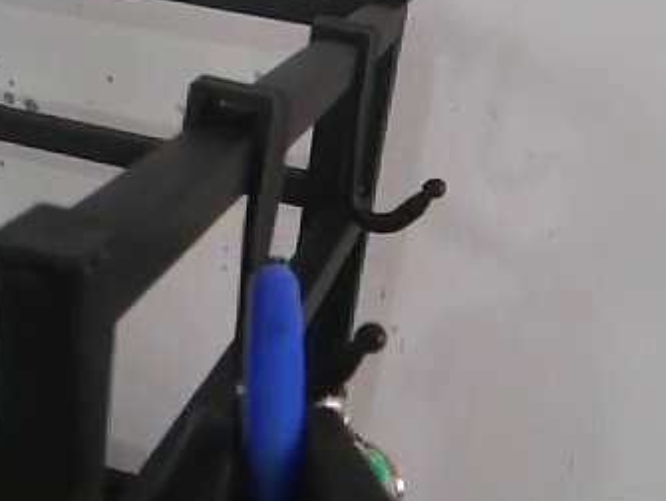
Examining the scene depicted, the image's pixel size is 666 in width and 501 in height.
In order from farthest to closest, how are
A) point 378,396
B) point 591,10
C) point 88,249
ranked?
point 378,396
point 591,10
point 88,249

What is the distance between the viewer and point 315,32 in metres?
0.234

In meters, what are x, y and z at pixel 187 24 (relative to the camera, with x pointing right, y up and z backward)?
(-0.050, 0.078, -0.334)

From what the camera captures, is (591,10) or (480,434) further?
(480,434)

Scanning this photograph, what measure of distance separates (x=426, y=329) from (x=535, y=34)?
0.357ft

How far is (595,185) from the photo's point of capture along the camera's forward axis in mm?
317

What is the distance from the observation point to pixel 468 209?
331 millimetres

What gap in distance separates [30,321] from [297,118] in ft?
0.297

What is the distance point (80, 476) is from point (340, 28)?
15.1 cm

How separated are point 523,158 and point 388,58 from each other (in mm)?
60

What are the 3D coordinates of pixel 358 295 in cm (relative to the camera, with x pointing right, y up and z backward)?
(0.9, -1.5, -32.8)

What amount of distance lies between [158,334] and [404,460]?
0.345 ft

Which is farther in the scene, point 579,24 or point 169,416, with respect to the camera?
point 169,416

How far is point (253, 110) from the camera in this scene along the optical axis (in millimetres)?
153

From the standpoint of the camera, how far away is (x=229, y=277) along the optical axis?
360 mm

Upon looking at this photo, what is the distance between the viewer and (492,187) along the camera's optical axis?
1.071 ft

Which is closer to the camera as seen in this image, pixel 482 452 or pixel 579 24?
pixel 579 24

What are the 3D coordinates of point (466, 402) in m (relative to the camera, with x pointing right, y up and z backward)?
(0.047, -0.054, -0.358)

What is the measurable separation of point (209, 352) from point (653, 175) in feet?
0.560

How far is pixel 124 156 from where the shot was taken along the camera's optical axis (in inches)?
13.38

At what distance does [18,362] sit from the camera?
0.099 m

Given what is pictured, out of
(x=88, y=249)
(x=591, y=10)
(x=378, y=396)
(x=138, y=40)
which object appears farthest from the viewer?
(x=378, y=396)

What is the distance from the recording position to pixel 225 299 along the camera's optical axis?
36.3 centimetres
